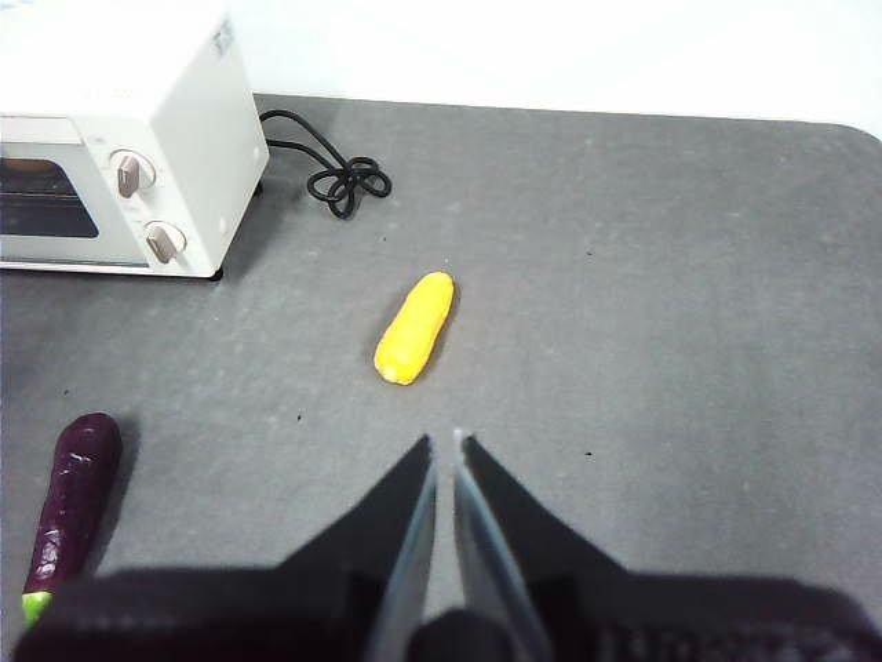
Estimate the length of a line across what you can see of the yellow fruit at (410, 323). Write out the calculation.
Real span ≈ 4.1 cm
Edges: (395, 316), (436, 336)
Apparent span = √((436 - 395)² + (336 - 316)²) = 46 px
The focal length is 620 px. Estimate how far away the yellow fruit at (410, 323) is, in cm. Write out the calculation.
Distance from the camera = focal length · real span / apparent span = 620 · 4.1 / 46 = 55.3 cm
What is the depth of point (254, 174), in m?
0.681
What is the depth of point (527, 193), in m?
0.733
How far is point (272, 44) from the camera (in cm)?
81.9
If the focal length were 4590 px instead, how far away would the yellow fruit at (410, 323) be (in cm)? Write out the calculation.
Distance from the camera = focal length · real span / apparent span = 4590 · 4.1 / 46 = 409.1 cm
